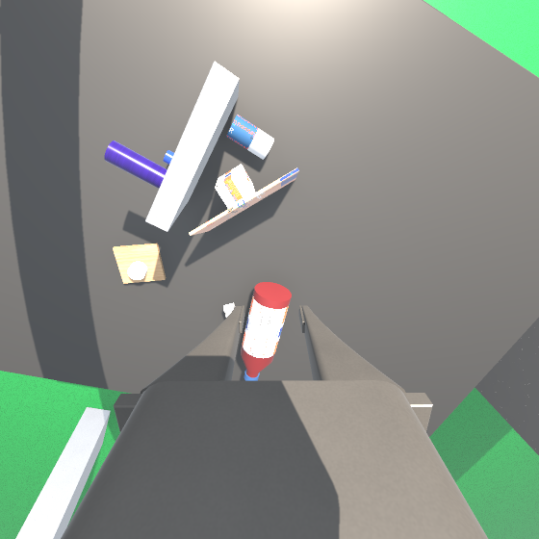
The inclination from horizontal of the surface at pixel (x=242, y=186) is 0°.
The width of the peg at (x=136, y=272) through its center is 3 centimeters.
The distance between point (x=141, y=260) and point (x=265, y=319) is 23 centimeters.
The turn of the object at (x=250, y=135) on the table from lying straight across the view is 31°.
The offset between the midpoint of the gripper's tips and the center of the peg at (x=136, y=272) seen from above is 22 centimeters.
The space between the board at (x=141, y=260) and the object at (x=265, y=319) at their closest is 16 centimeters.
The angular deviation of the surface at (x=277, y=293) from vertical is 0°.
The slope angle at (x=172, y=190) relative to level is 0°.
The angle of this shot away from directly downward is 27°.
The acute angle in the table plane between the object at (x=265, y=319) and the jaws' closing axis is 77°.
